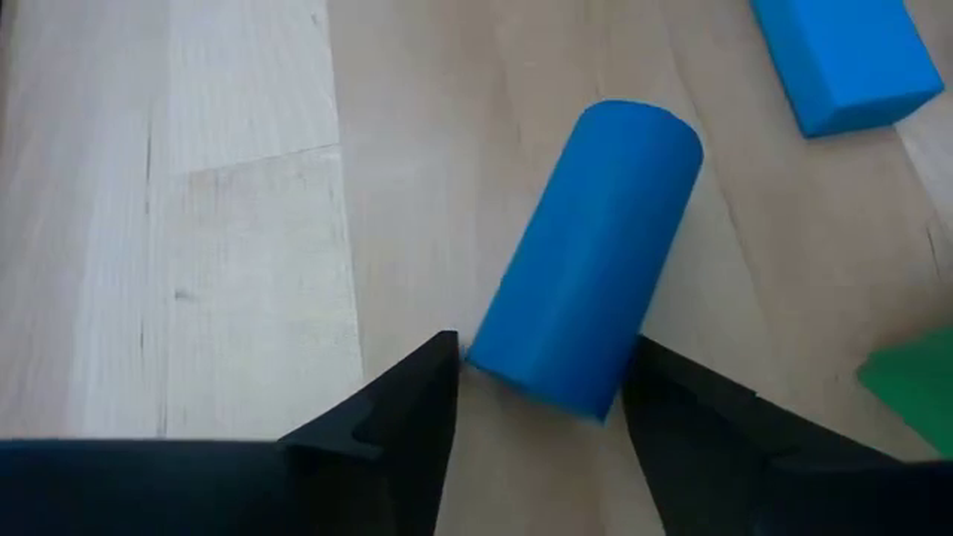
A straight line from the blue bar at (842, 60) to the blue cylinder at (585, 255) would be 0.081 m long.
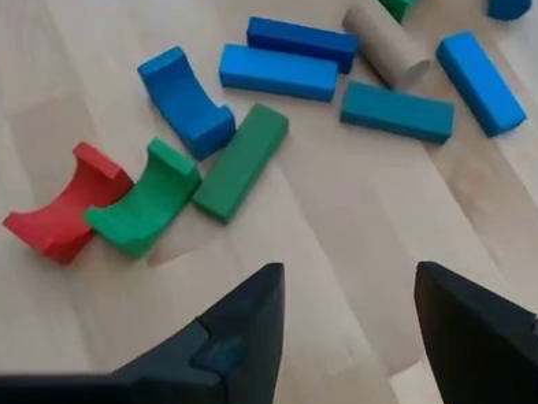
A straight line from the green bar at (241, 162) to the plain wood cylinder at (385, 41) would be 0.125 m long.
